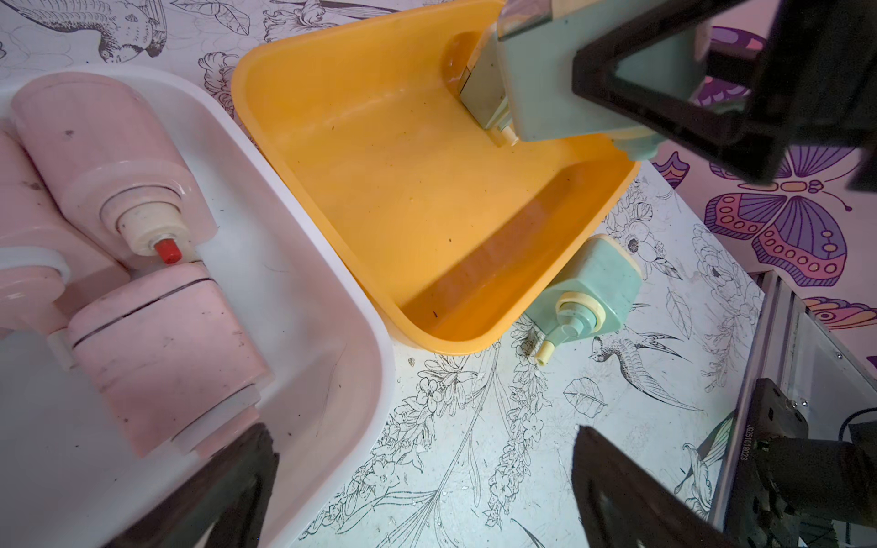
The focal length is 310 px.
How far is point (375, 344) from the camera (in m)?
0.169
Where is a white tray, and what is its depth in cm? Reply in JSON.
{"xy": [77, 489], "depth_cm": 15.8}
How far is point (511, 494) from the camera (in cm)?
23.3
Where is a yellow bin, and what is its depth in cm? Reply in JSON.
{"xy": [455, 219], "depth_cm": 30.0}
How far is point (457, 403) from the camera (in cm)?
24.4
